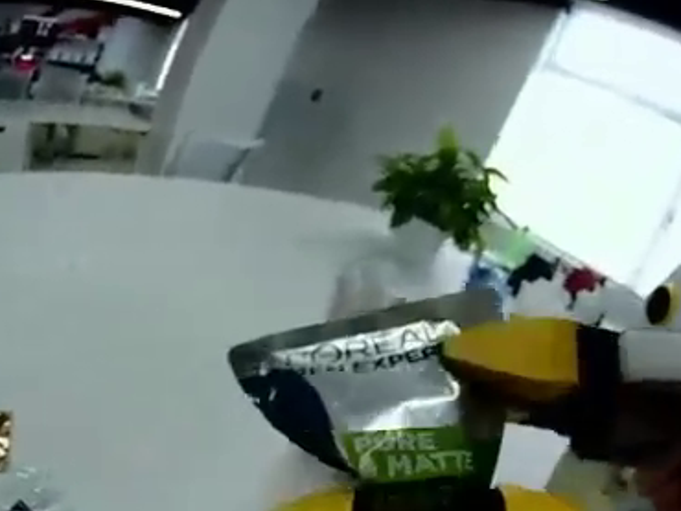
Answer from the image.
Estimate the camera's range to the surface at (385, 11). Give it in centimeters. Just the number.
284.8
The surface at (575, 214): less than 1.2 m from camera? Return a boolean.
false
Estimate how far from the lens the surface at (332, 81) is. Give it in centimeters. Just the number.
309.6
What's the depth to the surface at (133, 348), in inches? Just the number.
14.7
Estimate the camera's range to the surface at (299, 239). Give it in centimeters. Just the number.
91.4
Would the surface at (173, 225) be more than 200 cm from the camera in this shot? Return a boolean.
false
